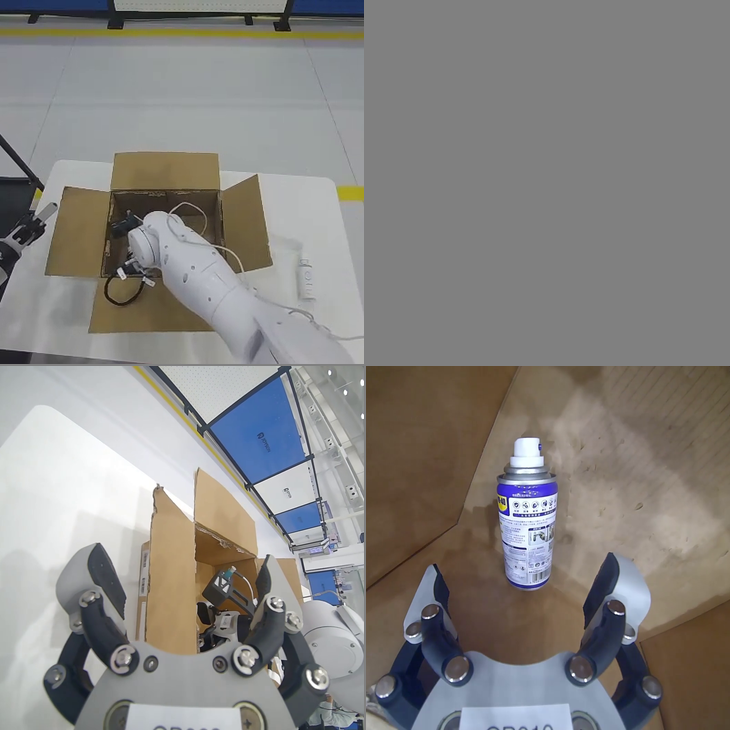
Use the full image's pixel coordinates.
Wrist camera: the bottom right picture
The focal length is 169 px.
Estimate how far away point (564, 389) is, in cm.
10.8
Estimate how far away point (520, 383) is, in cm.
11.1
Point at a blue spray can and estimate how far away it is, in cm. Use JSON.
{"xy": [527, 517], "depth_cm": 11.3}
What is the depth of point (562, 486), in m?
0.14
